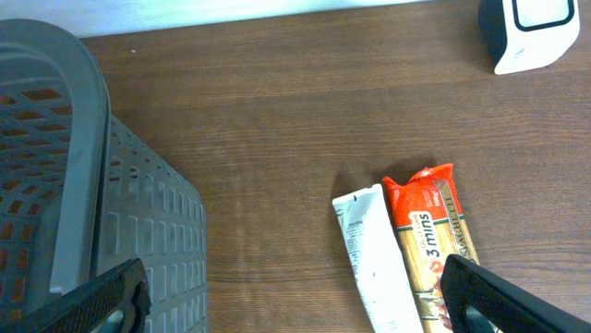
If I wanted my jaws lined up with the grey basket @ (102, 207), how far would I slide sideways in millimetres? 96 to the left
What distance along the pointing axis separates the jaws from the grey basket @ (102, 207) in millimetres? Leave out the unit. 53
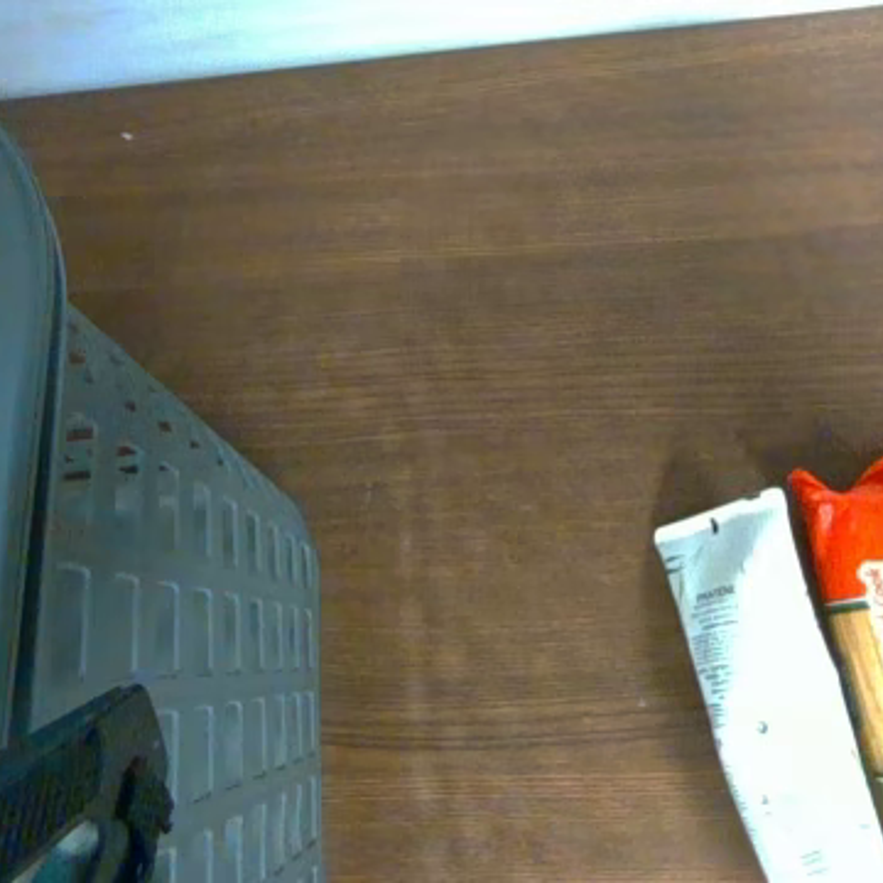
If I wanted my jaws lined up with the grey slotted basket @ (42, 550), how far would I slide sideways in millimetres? 97 to the left
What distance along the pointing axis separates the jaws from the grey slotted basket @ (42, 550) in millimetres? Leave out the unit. 53
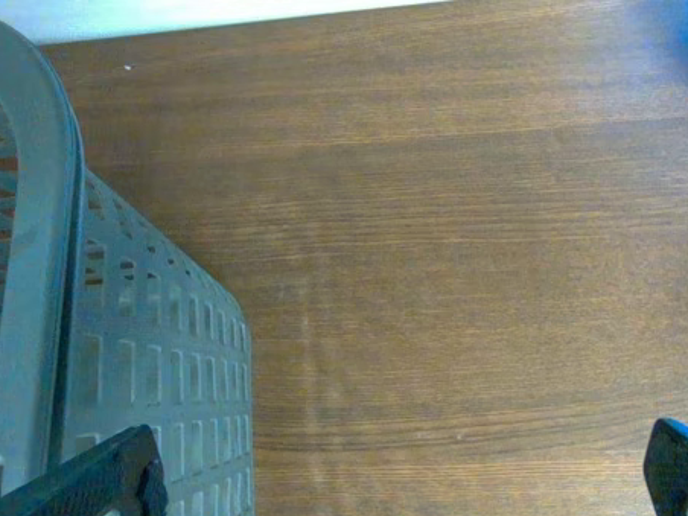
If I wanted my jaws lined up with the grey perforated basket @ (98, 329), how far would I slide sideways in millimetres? 117 to the left
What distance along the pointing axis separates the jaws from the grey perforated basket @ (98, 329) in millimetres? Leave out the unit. 88
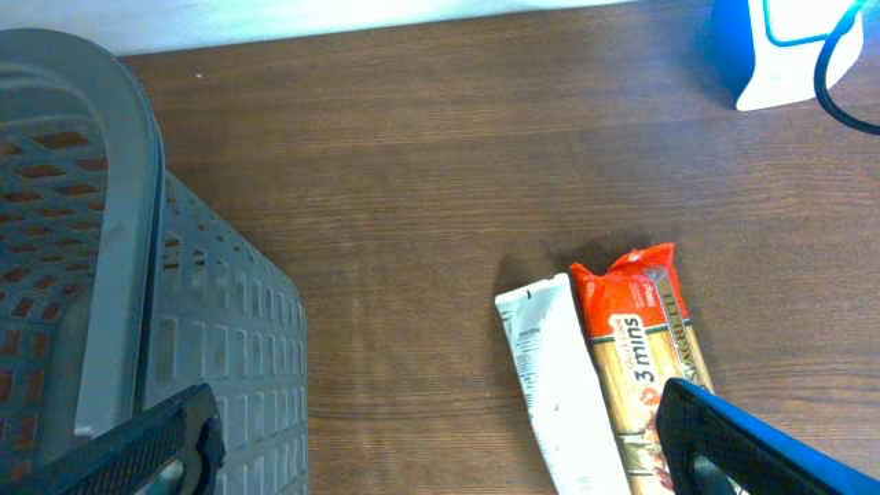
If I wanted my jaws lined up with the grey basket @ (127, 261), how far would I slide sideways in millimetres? 102 to the left
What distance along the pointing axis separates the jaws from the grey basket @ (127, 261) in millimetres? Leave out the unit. 57
